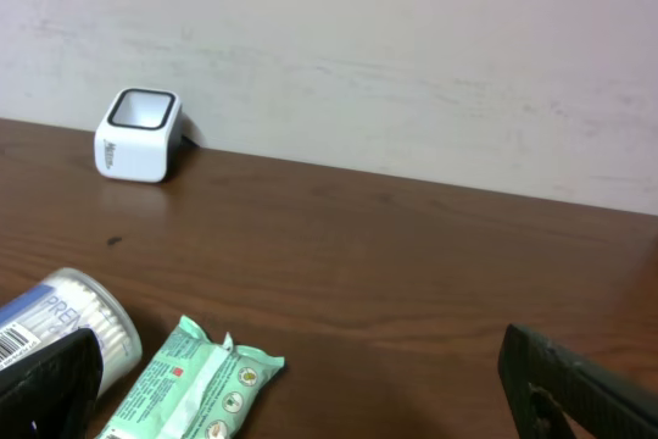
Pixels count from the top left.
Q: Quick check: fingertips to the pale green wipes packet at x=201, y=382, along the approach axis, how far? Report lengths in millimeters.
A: 101 millimeters
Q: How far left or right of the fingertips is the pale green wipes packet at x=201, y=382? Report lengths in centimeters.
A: left by 5.6 centimeters
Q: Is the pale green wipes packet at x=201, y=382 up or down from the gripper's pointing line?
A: down
